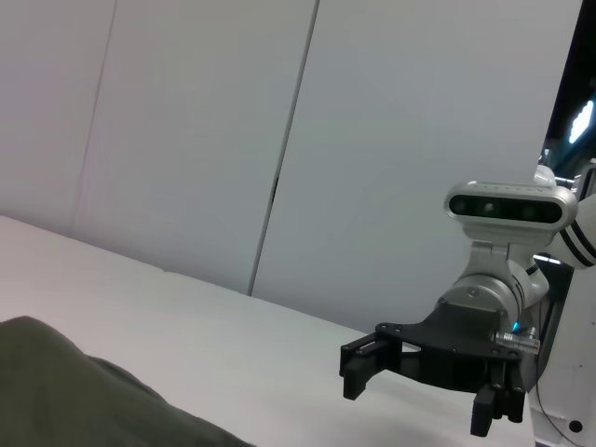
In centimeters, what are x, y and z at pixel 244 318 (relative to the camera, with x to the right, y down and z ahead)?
(-6.3, 12.2, 76.3)

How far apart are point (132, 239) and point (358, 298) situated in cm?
40.4

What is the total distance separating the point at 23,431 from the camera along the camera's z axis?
26.0 centimetres

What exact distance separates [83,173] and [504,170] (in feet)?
2.30

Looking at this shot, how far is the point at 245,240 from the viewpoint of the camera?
93.1 cm

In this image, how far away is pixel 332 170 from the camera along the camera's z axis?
0.89 m

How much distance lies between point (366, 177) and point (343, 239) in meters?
0.10

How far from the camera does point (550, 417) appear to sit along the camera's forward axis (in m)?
1.68

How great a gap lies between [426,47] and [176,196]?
18.26 inches

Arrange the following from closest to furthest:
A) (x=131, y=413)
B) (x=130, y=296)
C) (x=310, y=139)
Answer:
(x=131, y=413)
(x=130, y=296)
(x=310, y=139)

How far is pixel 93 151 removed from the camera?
1006mm

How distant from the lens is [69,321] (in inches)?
22.95

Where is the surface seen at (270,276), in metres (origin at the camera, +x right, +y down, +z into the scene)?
(-0.034, 0.079, 0.920)

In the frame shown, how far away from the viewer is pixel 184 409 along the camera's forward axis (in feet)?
1.47

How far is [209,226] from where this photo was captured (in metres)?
0.95

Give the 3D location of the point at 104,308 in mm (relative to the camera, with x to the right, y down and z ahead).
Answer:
(-214, 94, 656)

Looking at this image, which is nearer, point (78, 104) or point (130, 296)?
point (130, 296)

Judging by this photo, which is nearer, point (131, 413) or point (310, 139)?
point (131, 413)

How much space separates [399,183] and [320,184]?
12.1 centimetres

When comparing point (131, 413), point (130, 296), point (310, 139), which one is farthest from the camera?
point (310, 139)

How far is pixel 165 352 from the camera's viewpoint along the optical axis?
561 mm

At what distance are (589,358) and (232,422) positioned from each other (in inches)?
60.00
